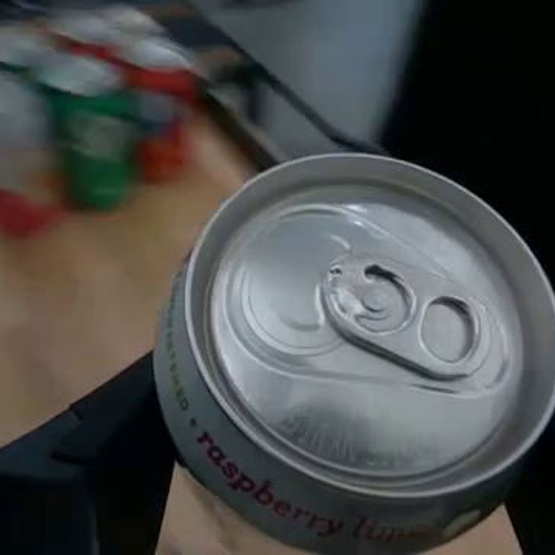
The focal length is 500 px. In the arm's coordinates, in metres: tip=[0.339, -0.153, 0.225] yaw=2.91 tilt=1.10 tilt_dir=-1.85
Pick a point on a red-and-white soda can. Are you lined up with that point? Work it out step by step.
Red-and-white soda can: pixel (369, 330)
Going straight down, the gripper lands at: (322, 365)
Gap right in the image ≈ -0.001 m
Gap up in the image ≈ -0.018 m, ignoring height (the point only appears above the landing spot because of the viewpoint)
Image right, in the arm's axes = (cos(yaw), sin(yaw)) = (cos(2.91), sin(2.91)) = (-0.973, 0.230)
Image up, in the arm's axes = (-sin(yaw), cos(yaw)) = (-0.230, -0.973)
Move = gap right × image right + gap up × image up = -0.001 × (-0.973, 0.230) + (-0.018) × (-0.230, -0.973) = (0.005, 0.017) m
Goal = tip + move = (0.339, -0.153) + (0.005, 0.017) = (0.344, -0.136) m
Length of the move = √(0.005² + 0.017²) = 0.018 m
Lined up (within 0.02 m)? 0.018 < 0.02, so yes
